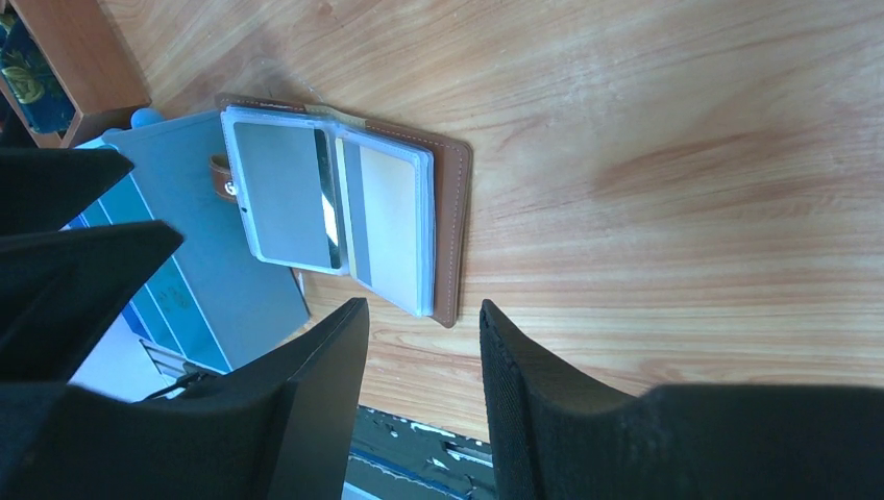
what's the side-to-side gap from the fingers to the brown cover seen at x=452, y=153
0.012 m to the right
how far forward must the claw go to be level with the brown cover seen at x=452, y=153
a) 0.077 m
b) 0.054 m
a
